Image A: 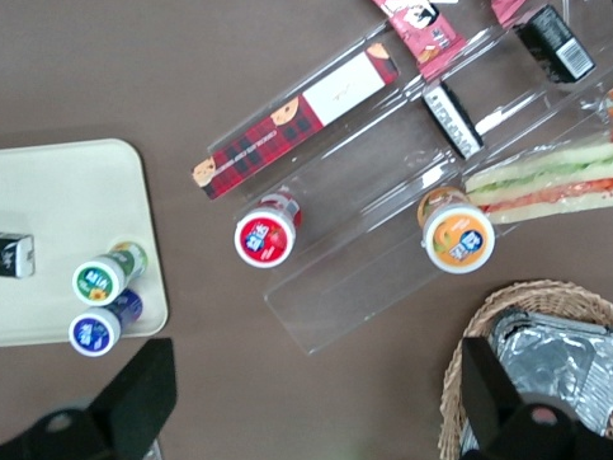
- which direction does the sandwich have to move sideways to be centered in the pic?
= left
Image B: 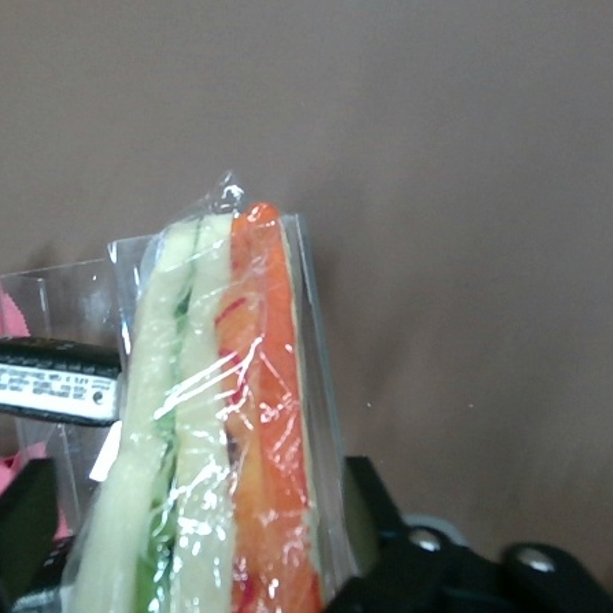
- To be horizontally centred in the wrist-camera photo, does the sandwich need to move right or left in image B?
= right
